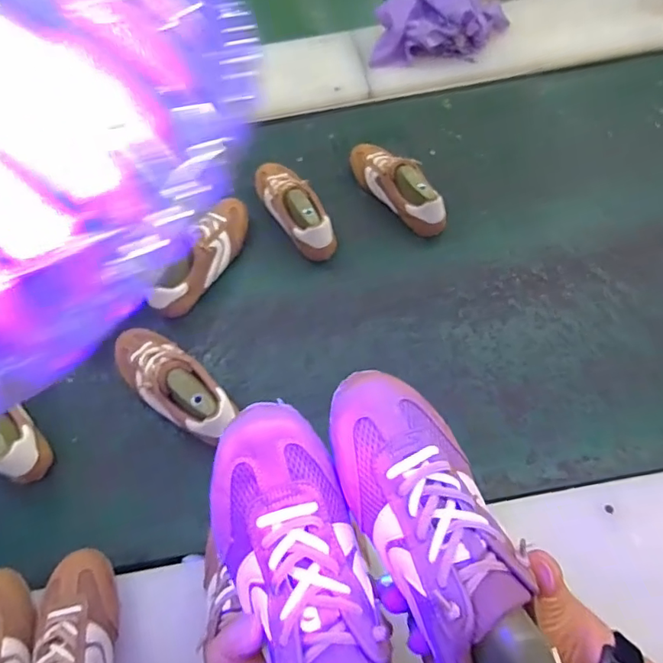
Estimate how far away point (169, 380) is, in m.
0.705
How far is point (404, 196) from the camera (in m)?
0.897
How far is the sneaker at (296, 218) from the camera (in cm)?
92.8
